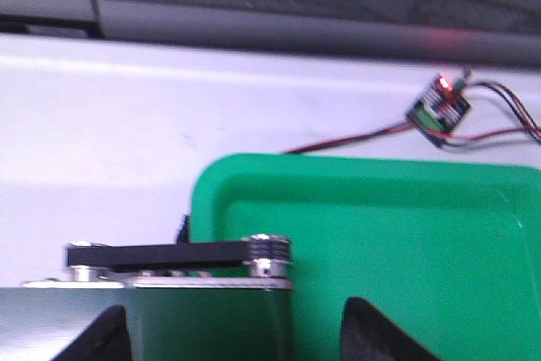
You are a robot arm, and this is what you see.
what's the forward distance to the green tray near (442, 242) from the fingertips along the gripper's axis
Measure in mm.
About 209 mm, forward only.

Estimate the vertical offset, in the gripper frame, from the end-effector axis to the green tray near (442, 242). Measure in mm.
Move the gripper 70 mm down.

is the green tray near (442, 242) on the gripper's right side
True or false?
true

